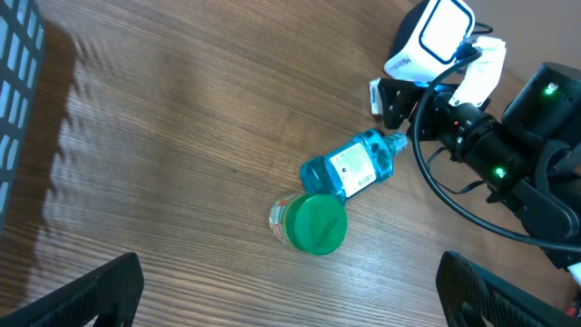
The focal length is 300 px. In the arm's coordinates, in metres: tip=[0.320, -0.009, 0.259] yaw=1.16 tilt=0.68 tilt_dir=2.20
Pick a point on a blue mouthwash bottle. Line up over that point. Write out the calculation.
Blue mouthwash bottle: pixel (339, 173)
Going straight down, the gripper lands at: (200, 217)
Error right in the image: about 0.170 m
Error up in the image: about 0.058 m
Image right, in the arm's axes = (cos(yaw), sin(yaw)) = (cos(1.16), sin(1.16)) = (0.399, 0.917)
Image up, in the arm's axes = (-sin(yaw), cos(yaw)) = (-0.917, 0.399)
Move = error right * image right + error up * image up = 0.170 * (0.399, 0.917) + 0.058 * (-0.917, 0.399) = (0.015, 0.179) m
New position = tip + move = (0.320, -0.009) + (0.015, 0.179) = (0.335, 0.170) m
Length of the move = sqrt(0.015^2 + 0.179^2) = 0.180 m
Lined up to begin with (within 0.02 m)? 0.180 >= 0.02, so no
